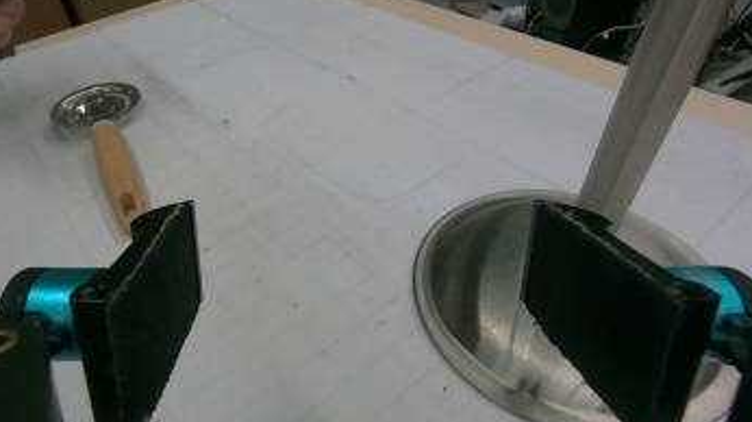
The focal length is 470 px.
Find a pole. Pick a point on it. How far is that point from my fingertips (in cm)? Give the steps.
Where the fingertips would meet: pixel (349, 240), depth ≈ 11.2 cm
Pole: pixel (661, 72), depth ≈ 14.9 cm
Forward = object depth − fingertip depth = 14.9 − 11.2 = 3.7 cm
Right of the fingertips ≈ 10.3 cm
Down from the fingertips ≈ -5.1 cm
Distance = √(forward² + right² + down²) = √(3.7² + 10.3² + (-5.1)²) = 12.1 cm
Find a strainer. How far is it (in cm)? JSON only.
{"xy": [107, 138], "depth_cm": 34.5}
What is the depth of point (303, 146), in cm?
34.6
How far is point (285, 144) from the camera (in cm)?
34.9
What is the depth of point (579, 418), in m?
0.18
